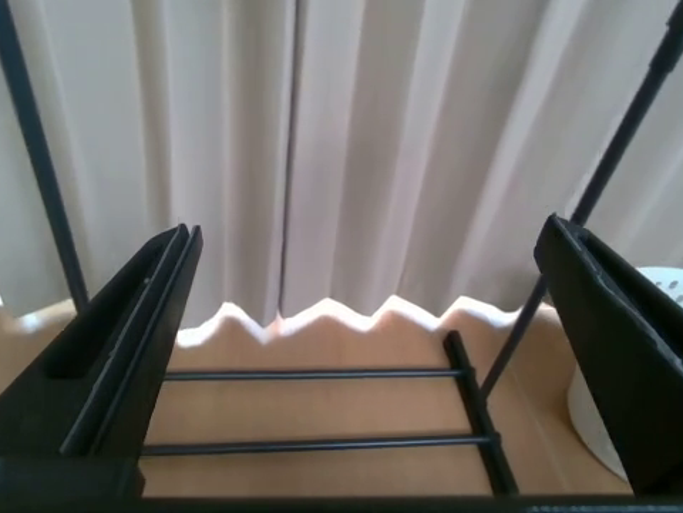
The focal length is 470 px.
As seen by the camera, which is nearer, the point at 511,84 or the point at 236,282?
the point at 511,84

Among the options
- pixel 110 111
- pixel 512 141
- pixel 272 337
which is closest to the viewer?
pixel 110 111

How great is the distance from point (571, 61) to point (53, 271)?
1155 mm

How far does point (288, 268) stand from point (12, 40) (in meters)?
0.659

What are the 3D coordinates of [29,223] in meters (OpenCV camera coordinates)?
(-0.632, -0.068, 0.936)

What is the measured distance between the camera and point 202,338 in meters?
1.110

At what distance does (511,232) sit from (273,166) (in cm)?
60.7

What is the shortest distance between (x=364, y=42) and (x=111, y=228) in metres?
0.615

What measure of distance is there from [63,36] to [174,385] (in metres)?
0.682

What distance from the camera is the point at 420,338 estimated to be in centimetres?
119.4

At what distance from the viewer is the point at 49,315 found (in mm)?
1105

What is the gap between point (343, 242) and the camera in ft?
3.523

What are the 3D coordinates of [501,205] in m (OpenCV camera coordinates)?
(0.373, -0.119, 1.099)

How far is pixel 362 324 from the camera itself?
47.58 inches

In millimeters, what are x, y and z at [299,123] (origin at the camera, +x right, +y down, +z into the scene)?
(-73, -234, 820)

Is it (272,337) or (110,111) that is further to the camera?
(272,337)

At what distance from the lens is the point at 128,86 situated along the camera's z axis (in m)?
0.777

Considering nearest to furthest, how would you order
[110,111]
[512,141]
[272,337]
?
[110,111]
[512,141]
[272,337]

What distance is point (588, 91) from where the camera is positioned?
900 millimetres

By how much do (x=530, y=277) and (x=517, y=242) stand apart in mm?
109

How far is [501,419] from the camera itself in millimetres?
1038

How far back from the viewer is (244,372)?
103.9 cm
